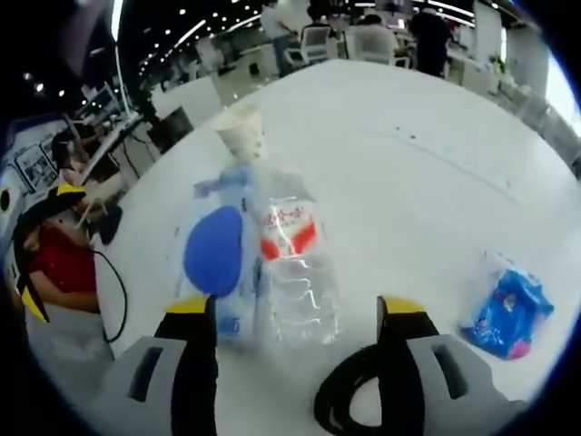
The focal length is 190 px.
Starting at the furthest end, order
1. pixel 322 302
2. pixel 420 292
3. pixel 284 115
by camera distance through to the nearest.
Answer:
pixel 284 115 > pixel 420 292 > pixel 322 302

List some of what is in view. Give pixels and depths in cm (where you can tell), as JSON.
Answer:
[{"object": "pack", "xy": [213, 263], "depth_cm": 18.5}, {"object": "blue packet", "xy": [509, 310]}, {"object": "cup", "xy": [240, 132], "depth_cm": 22.6}, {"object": "ring", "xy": [350, 400]}, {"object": "bottle", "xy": [294, 263], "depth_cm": 12.6}]

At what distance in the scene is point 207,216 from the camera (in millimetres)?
225

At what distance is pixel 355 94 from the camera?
0.383 meters

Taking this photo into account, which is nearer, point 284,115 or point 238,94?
point 284,115

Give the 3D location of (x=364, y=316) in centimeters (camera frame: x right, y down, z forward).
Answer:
(5.8, 8.6, 13.8)

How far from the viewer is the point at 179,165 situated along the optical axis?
0.350m

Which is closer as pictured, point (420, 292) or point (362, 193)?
point (420, 292)

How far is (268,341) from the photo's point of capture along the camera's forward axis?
0.140 m

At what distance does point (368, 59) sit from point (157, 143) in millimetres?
2401

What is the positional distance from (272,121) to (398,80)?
1.438 feet

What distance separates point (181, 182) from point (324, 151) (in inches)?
10.21

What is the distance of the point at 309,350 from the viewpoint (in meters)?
0.130

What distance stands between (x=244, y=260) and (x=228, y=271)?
0.067 ft

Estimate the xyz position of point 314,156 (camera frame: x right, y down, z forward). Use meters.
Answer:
(0.028, -0.081, 0.265)

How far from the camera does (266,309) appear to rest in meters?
0.156

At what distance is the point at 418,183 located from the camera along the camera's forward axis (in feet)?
0.663

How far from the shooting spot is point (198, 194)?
0.255 metres
